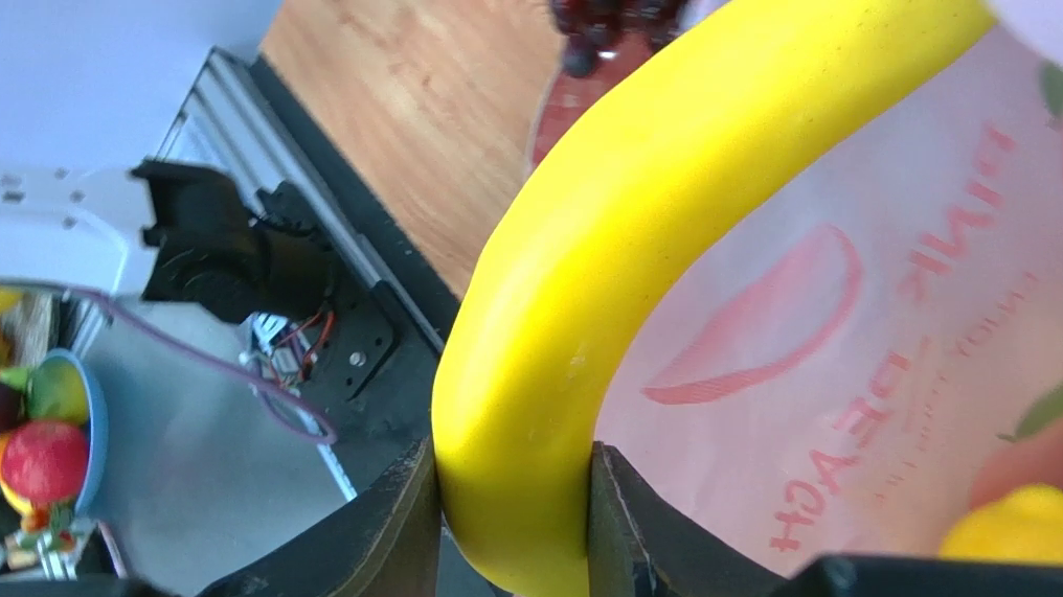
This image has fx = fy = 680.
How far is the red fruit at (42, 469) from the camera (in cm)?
66.4
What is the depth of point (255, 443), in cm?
56.6
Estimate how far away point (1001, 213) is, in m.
0.239
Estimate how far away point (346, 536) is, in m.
0.089
